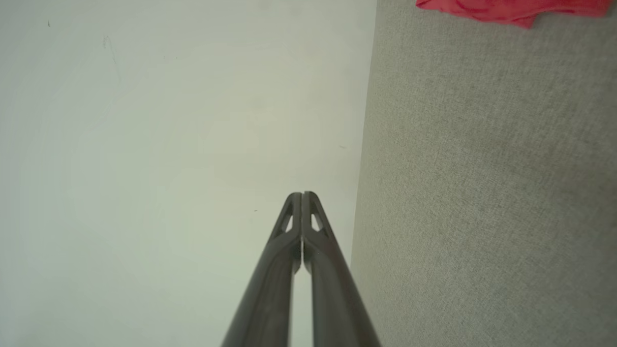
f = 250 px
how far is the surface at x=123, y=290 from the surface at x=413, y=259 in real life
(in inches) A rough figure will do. approx 30 in
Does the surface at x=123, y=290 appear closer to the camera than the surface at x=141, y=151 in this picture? No
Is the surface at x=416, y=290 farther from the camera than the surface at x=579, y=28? Yes
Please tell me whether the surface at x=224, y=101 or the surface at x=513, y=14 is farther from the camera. Probably the surface at x=224, y=101.
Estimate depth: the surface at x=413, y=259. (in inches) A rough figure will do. The camera is 10 in from the surface at x=413, y=259.
